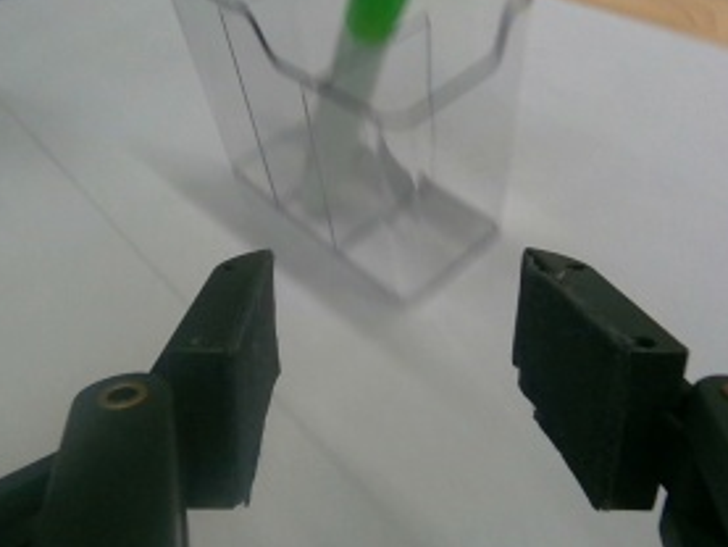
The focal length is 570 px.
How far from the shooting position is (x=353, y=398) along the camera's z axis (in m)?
0.202

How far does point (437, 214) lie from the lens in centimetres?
21.1

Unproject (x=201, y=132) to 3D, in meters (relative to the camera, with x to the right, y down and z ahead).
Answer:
(-0.092, -0.079, 0.318)

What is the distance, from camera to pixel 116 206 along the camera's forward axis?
0.283 m

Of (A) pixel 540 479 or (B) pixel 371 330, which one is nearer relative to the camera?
(A) pixel 540 479

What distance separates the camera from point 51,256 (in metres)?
0.263

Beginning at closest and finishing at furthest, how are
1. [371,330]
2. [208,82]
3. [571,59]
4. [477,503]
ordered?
[477,503], [371,330], [208,82], [571,59]

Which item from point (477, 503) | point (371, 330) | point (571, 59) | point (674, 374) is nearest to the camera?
point (674, 374)

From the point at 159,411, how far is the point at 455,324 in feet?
0.534

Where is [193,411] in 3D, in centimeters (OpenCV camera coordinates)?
(-2.2, 1.8, 7.4)

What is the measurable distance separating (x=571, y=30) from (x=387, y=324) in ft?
0.773

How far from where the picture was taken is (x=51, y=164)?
31.3 centimetres

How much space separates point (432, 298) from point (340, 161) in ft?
0.221

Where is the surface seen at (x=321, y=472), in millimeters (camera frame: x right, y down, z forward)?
(-14, 64, 186)

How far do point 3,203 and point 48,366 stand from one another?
12.2cm

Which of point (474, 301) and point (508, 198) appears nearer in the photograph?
point (474, 301)

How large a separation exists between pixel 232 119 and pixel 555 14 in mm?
230

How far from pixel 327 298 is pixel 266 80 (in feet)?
0.284

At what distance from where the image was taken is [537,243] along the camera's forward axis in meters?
0.239

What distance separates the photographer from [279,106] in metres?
0.201

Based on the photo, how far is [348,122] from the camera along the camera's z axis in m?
0.175

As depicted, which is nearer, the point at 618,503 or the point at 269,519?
the point at 618,503

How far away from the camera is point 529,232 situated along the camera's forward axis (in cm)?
24.3
